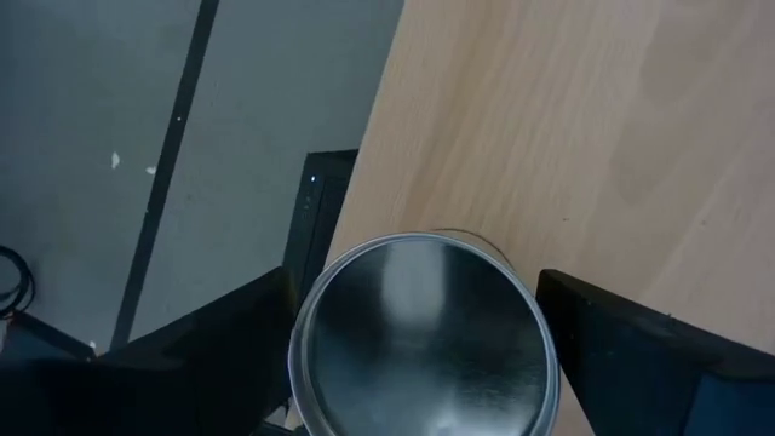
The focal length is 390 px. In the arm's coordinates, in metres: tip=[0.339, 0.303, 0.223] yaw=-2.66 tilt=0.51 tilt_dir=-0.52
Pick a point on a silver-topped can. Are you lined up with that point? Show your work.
Silver-topped can: at (423, 337)
Spot straight below the gripper: (426, 289)
Error right in the picture: about 0.002 m
Error up in the picture: about -0.010 m
Picture right, in the arm's axes = (cos(yaw), sin(yaw)) = (cos(-2.66), sin(-2.66)) = (-0.886, -0.463)
Picture up, in the arm's axes = (-sin(yaw), cos(yaw)) = (0.463, -0.886)
Move = error right * picture right + error up * picture up = 0.002 * (-0.886, -0.463) + (-0.010) * (0.463, -0.886) = (-0.006, 0.008) m
Target = tip + move = (0.339, 0.303) + (-0.006, 0.008) = (0.333, 0.311) m
Distance to move = sqrt((-0.006)^2 + 0.008^2) = 0.010 m
Lined up (within 0.02 m)? 0.010 < 0.02, so yes
